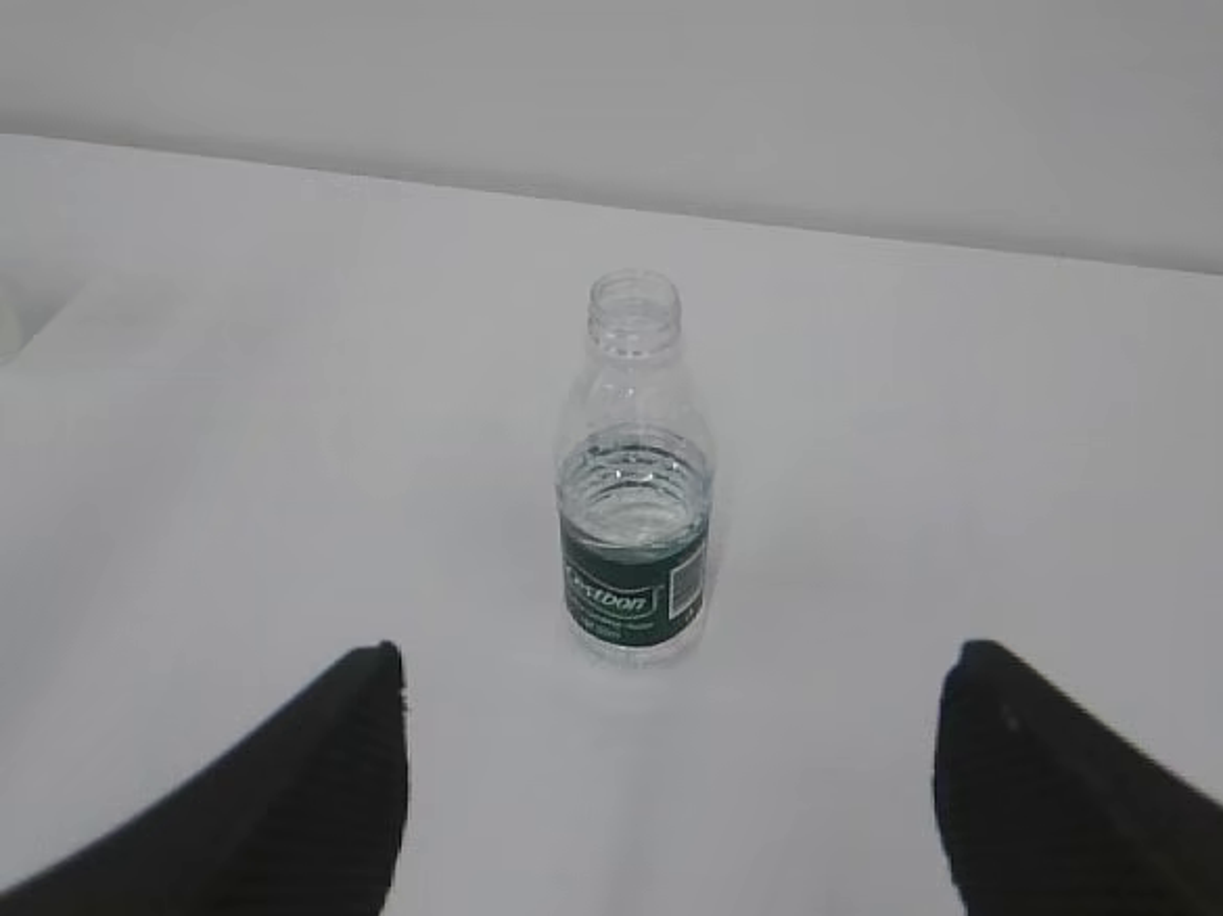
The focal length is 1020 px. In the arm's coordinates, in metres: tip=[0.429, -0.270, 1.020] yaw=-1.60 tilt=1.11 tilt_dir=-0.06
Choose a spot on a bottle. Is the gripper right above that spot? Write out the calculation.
Bottle: at (634, 454)
Where the gripper would land: below the picture
Gap right in the picture ~ 0.005 m
Gap up in the picture ~ 0.166 m
Picture right, in the arm's axes = (cos(yaw), sin(yaw)) = (cos(-1.60), sin(-1.60)) = (-0.029, -1.000)
Picture up, in the arm's axes = (-sin(yaw), cos(yaw)) = (1.000, -0.029)
Move = gap right * picture right + gap up * picture up = 0.005 * (-0.029, -1.000) + 0.166 * (1.000, -0.029) = (0.166, -0.010) m
New position = tip + move = (0.429, -0.270) + (0.166, -0.010) = (0.595, -0.280) m
Distance to move = sqrt(0.166**2 + (-0.010)**2) = 0.166 m
Lined up (within 0.02 m)? 0.166 >= 0.02, so no
